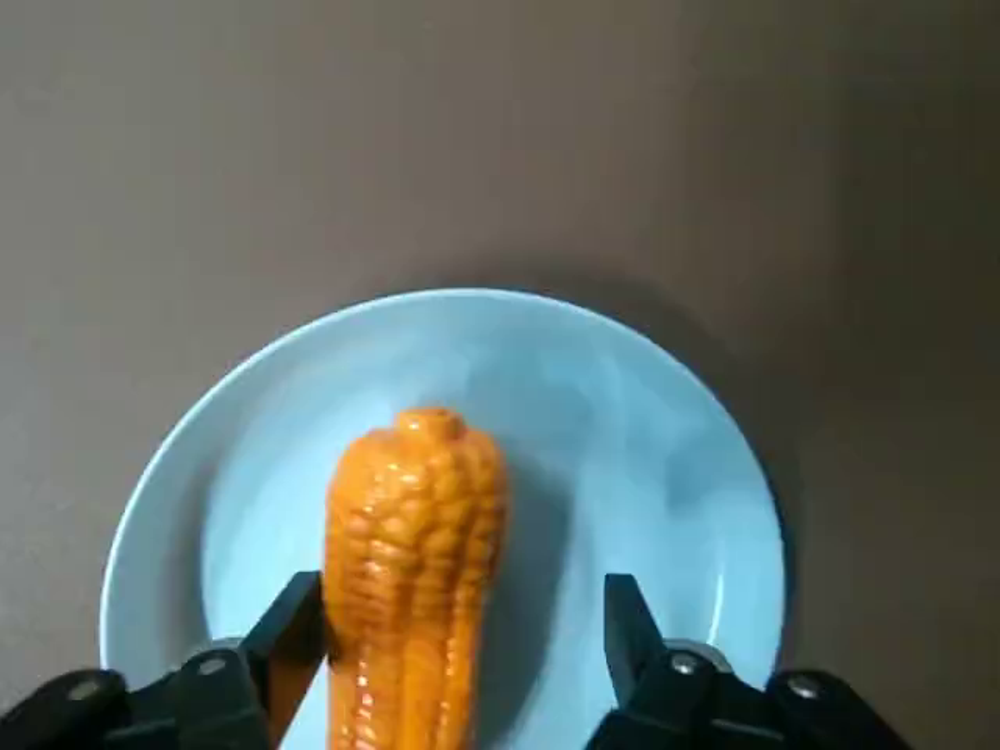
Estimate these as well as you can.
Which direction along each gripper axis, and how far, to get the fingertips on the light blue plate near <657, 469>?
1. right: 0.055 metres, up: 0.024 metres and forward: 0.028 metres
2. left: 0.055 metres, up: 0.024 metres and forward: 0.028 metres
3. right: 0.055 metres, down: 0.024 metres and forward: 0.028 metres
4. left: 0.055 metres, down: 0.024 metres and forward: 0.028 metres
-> 1
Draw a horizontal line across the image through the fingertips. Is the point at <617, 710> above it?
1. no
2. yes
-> 1
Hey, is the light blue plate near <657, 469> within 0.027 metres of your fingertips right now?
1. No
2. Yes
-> 1
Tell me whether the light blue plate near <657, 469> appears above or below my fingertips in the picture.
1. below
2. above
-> 2
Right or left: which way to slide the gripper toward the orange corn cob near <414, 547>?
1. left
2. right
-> 1
